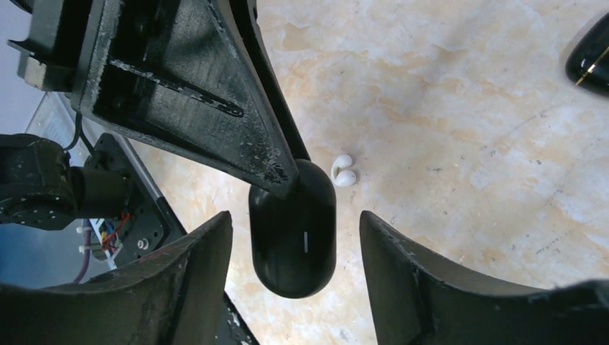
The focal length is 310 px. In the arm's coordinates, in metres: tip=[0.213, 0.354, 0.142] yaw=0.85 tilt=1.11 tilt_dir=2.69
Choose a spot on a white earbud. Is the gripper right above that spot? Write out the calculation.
White earbud: pixel (343, 179)
Going straight down, the gripper lands at: (296, 217)
Error right in the picture ≈ -0.018 m (measured parallel to the ground, though from here the point appears right of the landing spot)
Error up in the picture ≈ 0.035 m
Picture right, in the arm's axes = (cos(yaw), sin(yaw)) = (cos(0.85), sin(0.85)) = (0.660, 0.751)
Picture up, in the arm's axes = (-sin(yaw), cos(yaw)) = (-0.751, 0.660)
Move = error right * picture right + error up * picture up = -0.018 * (0.660, 0.751) + 0.035 * (-0.751, 0.660) = (-0.038, 0.010) m
Target = tip + move = (0.213, 0.354) + (-0.038, 0.010) = (0.175, 0.364) m
Length of the move = sqrt((-0.038)^2 + 0.010^2) = 0.039 m
Lined up (within 0.02 m)? 0.039 >= 0.02, so no
